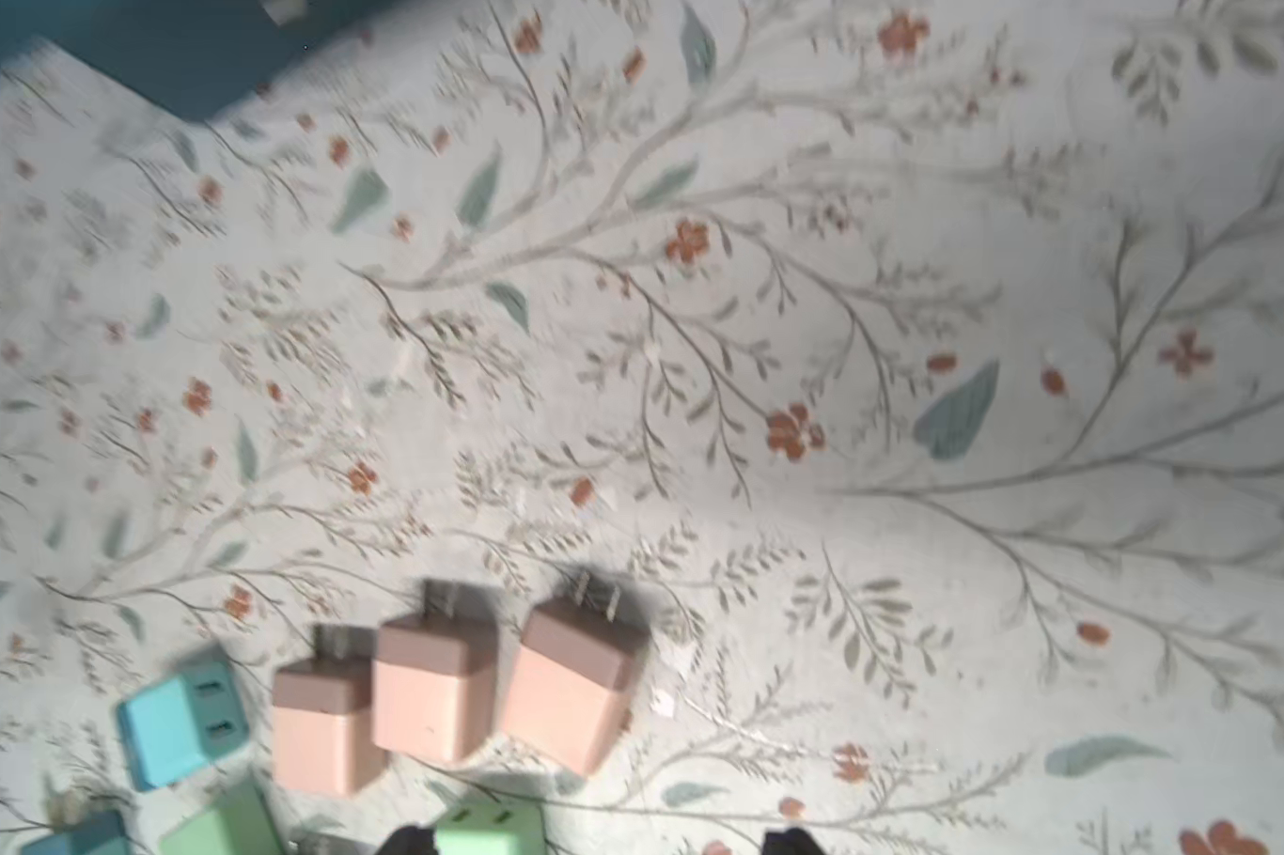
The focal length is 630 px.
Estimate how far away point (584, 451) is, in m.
0.25
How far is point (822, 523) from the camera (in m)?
0.22
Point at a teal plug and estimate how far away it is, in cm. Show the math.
Position in the image: (184, 724)
Edges: (159, 683), (202, 767)
Size in pixels = √((202 − 159)² + (767 − 683)²) = 94 px
Real size ≈ 4.0 cm
Distance = focal length × real size / size in pixels = 630 × 4.0 / 94 = 26.8 cm
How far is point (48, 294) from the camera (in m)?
0.35
